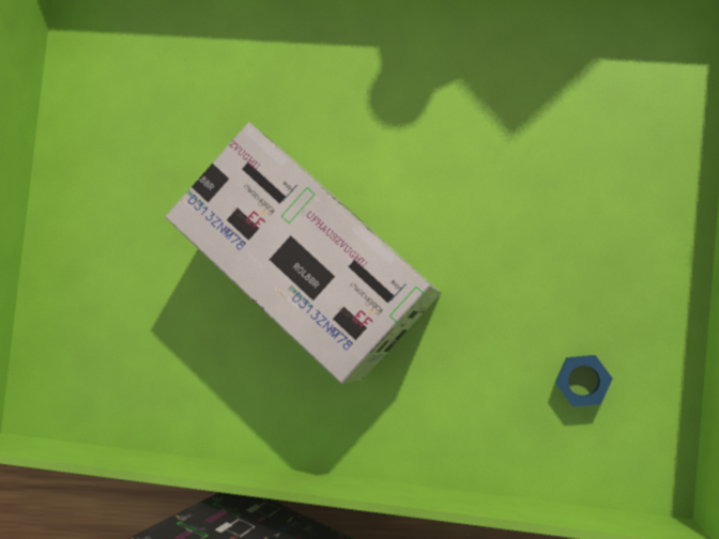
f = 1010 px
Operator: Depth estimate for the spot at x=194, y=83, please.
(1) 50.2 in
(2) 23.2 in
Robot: 2
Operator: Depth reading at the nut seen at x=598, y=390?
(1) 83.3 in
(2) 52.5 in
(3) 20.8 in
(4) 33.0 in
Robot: 3
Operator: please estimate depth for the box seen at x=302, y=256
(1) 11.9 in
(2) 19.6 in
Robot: 2
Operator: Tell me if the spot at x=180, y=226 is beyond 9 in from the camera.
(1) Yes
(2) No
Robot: 1
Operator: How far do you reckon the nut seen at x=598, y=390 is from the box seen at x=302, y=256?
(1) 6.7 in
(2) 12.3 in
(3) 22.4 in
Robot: 1
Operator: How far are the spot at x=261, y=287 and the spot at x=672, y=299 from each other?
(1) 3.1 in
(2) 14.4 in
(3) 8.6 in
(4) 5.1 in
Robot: 3
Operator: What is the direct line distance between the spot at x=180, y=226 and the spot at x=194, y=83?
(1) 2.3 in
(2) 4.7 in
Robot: 2
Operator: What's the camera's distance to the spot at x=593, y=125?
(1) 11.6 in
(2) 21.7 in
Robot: 2
